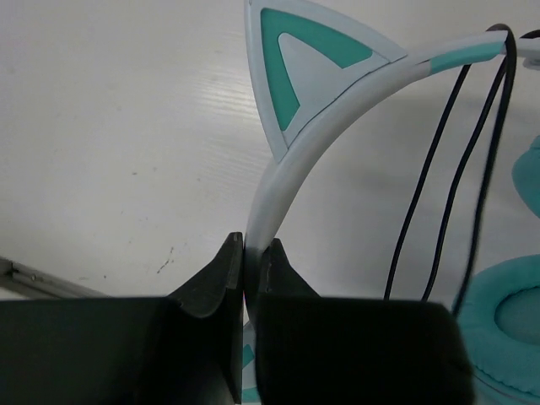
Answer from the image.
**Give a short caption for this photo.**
Gripper at a cat-ear headset's headband

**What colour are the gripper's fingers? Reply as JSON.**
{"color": "black"}

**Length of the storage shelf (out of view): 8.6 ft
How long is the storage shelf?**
8.6 ft

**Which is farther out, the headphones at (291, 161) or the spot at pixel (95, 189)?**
spot at pixel (95, 189)

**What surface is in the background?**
A scuffed white surface

